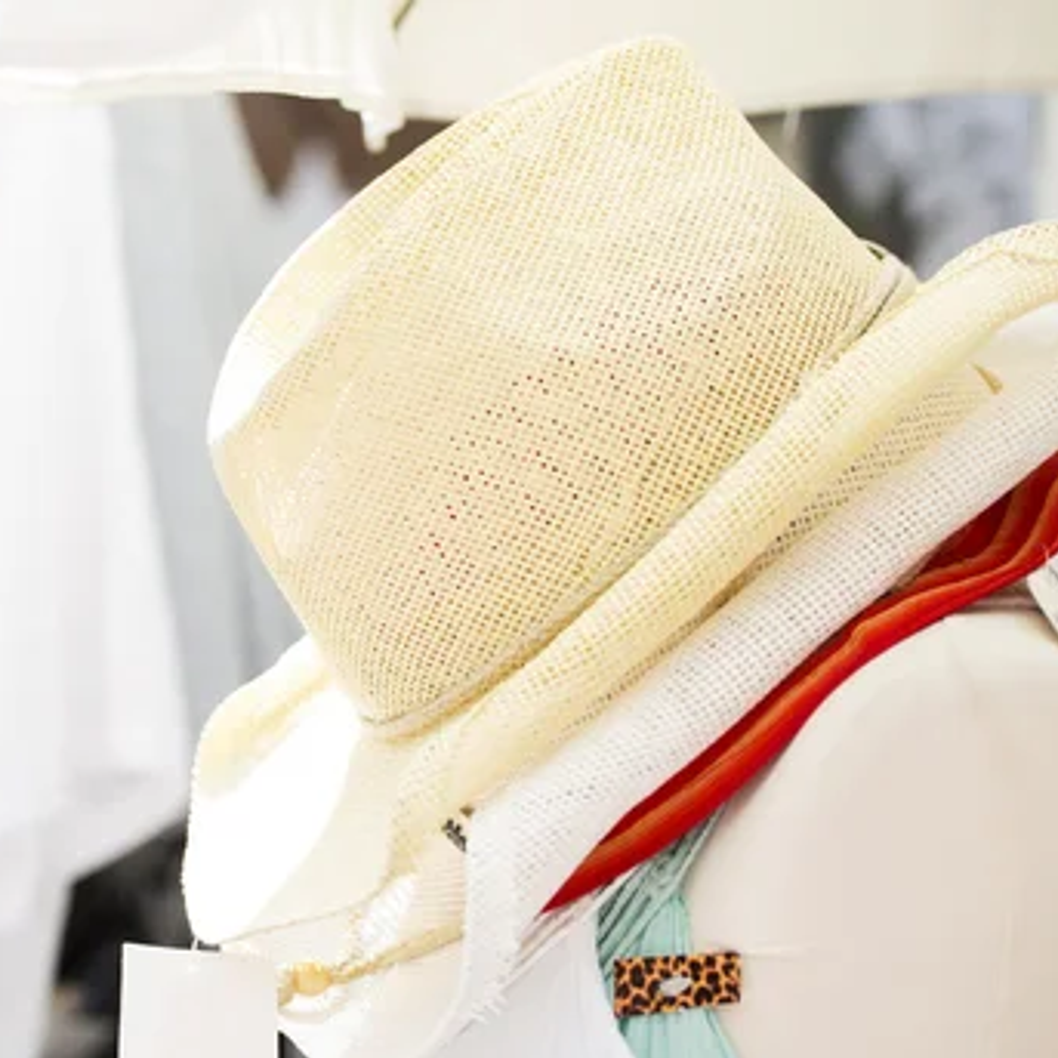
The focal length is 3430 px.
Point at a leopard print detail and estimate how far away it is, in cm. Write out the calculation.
Position in the image: (677, 982)
Edges: (612, 991), (741, 973)
Size in the image = √((741 − 612)² + (991 − 973)²) = 130 px
Physical size ≈ 3.7 cm
Distance from the camera = focal length × physical size ÷ size in the image = 3430 × 3.7 ÷ 130 = 97.6 cm
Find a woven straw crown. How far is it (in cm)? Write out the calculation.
Position in the image: (522, 371)
Edges: (294, 606), (757, 137)
Size in the image = √((757 − 294)² + (606 − 137)²) = 659 px
Physical size ≈ 18.8 cm
Distance from the camera = focal length × physical size ÷ size in the image = 3430 × 18.8 ÷ 659 = 97.9 cm
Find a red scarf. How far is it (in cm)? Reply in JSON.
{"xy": [865, 643], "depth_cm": 94.4}
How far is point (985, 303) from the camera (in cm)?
93.9
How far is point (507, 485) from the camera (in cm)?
97.0
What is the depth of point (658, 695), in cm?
94.7
